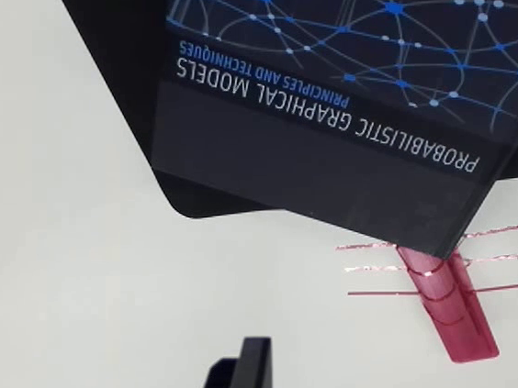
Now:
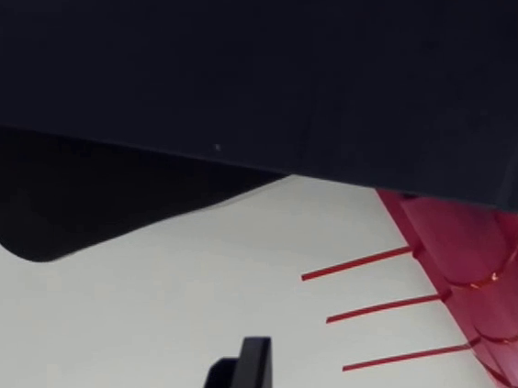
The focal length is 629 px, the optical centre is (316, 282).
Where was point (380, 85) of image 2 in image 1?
[391, 204]
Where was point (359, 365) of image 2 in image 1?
[357, 293]
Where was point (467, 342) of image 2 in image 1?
[417, 292]
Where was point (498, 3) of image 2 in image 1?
[447, 185]
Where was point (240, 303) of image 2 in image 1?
[298, 254]
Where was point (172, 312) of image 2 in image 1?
[259, 253]
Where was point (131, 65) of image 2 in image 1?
[281, 178]
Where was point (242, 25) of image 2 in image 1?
[334, 172]
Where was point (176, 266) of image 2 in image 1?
[267, 232]
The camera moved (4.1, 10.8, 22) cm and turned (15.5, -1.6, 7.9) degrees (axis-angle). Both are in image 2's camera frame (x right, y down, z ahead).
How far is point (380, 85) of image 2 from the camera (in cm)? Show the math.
Same point in image 1: (391, 204)
Lens distortion: small
Without the rotation = (391, 204) rotated by (-15.5, 1.6, -7.9) degrees = (409, 364)
Parallax in y = 364 - 85 = 279 px
Pixels from centre = 364 - 282 = 82 px
Depth = (focal length · move down - pixels from centre · move ahead) / parallax = (629 · 10.8 - 82 · 22) / 279 = (6793.2 - 1804) / 279 = 4989.2 / 279 = 17.9 cm
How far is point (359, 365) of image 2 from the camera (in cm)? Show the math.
Same point in image 1: (357, 293)
Lens distortion: small
Without the rotation = (357, 293) rotated by (-15.5, 1.6, -7.9) degrees = (390, 461)
Parallax in y = 461 - 365 = 96 px
Pixels from centre = 461 - 282 = 179 px
Depth = (focal length · move down - pixels from centre · move ahead) / parallax = (629 · 10.8 - 179 · 22) / 96 = (6793.2 - 3938) / 96 = 2855.2 / 96 = 29.7 cm
